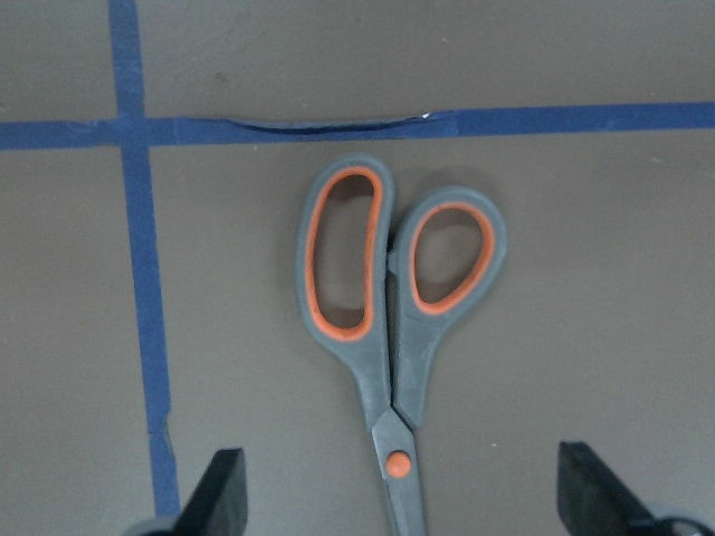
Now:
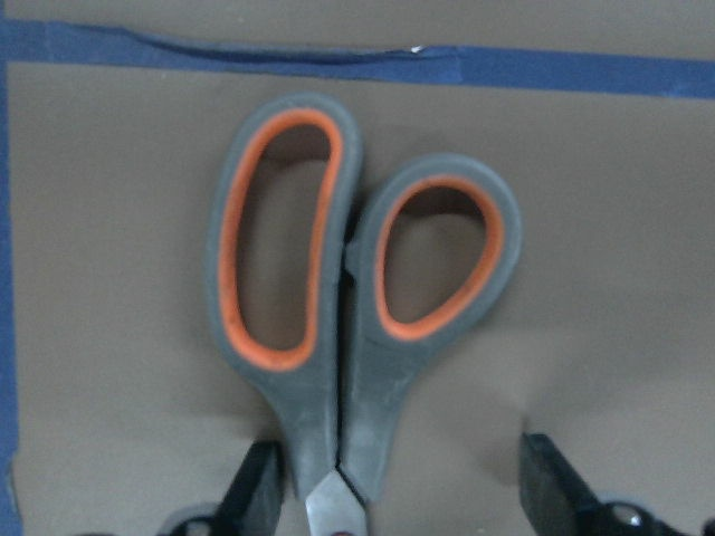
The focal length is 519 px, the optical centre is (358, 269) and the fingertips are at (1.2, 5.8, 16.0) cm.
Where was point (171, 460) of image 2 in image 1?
[275, 410]
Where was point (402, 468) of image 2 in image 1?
[437, 403]
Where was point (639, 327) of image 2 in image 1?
[595, 294]
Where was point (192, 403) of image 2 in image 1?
[288, 369]
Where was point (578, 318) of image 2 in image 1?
[551, 292]
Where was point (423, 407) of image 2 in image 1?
[449, 359]
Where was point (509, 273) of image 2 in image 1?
[500, 264]
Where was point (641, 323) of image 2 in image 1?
[596, 290]
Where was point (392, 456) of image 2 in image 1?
[429, 395]
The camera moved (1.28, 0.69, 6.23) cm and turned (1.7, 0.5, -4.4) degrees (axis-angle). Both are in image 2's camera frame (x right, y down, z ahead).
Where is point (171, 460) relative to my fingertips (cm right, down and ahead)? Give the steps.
In image 1: (275, 410)
Lens distortion: small
Without the rotation = (275, 410) rotated by (-1.7, -0.5, 4.4) degrees = (258, 420)
Parallax in x = 258 - 171 = 87 px
Pixels from centre = 258 - 358 = -100 px
Depth = (focal length · move right - pixels from centre · move ahead) / parallax = (519 · 1.28 - (-100) · 6.23) / 87 = (664.32 - (-623)) / 87 = 1287.32 / 87 = 14.8 cm
Right of the camera = (x - centre x) · depth / focal length = (171 - 358) · 14.8 / 519 = -5.3 cm
Down from the camera = (y - centre y) · depth / focal length = (460 - 269) · 14.8 / 519 = 5.4 cm
Offset = (right, down, depth) - fingertips = (-5.3, 5.4, 14.8) - (1.2, 5.8, 16.0) = (-6.5, -0.4, -1.2) cm
Between the fingers? no
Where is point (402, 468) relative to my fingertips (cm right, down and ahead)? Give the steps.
In image 1: (437, 403)
Lens distortion: small
Without the rotation = (437, 403) rotated by (-1.7, -0.5, 4.4) degrees = (422, 425)
Parallax in y = 425 - 468 = -43 px
Pixels from centre = 425 - 269 = 156 px
Depth = (focal length · move down - pixels from centre · move ahead) / parallax = (519 · 0.69 - 156 · 6.23) / (-43) = (358.11 - 971.88) / (-43) = -613.77 / (-43) = 14.3 cm
Right of the camera = (x - centre x) · depth / focal length = (402 - 358) · 14.3 / 519 = 1.2 cm
Down from the camera = (y - centre y) · depth / focal length = (468 - 269) · 14.3 / 519 = 5.5 cm
Offset = (right, down, depth) - fingertips = (1.2, 5.5, 14.3) - (1.2, 5.8, 16.0) = (0.0, -0.3, -1.7) cm
Between the fingers? yes
